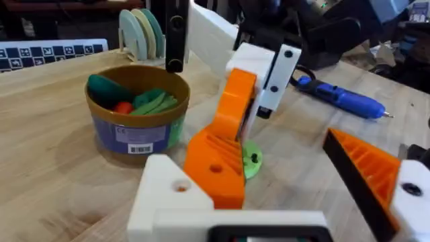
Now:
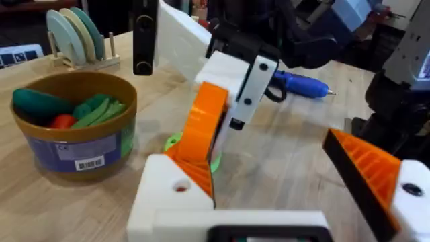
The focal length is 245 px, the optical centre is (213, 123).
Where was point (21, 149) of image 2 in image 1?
[87, 127]
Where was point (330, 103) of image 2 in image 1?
[385, 126]
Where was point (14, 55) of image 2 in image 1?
[84, 47]
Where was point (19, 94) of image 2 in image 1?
[93, 79]
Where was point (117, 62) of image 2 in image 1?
hidden
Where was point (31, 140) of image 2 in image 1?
[96, 119]
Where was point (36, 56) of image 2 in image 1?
[102, 50]
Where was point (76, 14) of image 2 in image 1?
[145, 14]
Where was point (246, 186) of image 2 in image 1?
[283, 196]
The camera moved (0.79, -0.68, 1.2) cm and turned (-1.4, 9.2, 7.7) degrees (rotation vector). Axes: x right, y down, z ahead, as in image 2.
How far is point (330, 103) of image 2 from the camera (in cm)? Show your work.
Match in image 1: (385, 126)
Lens distortion: small
Without the rotation = (385, 126) rotated by (1.4, -9.2, -7.7) degrees = (331, 101)
Disparity in y = 101 - 103 = -2 px, too small to triangulate
Estimated depth ≈ 61.7 cm
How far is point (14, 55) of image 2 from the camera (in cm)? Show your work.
Match in image 1: (84, 47)
Lens distortion: small
Without the rotation = (84, 47) rotated by (1.4, -9.2, -7.7) degrees = (16, 55)
Disparity in x = 16 - 14 = 2 px, too small to triangulate
Estimated depth ≈ 126.7 cm
